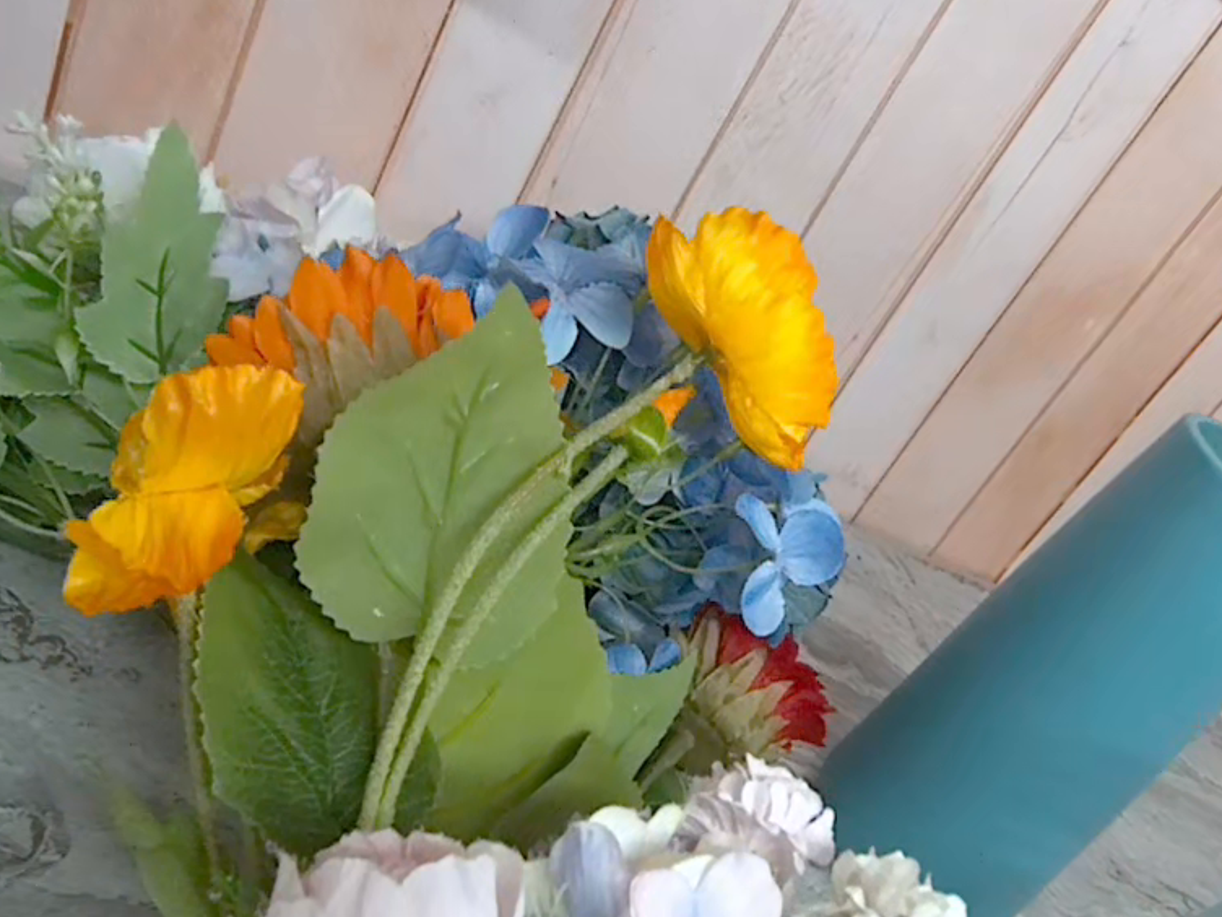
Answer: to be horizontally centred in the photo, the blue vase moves left.
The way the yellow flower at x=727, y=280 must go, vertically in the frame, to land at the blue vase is down.
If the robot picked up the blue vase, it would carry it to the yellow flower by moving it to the left in the frame.
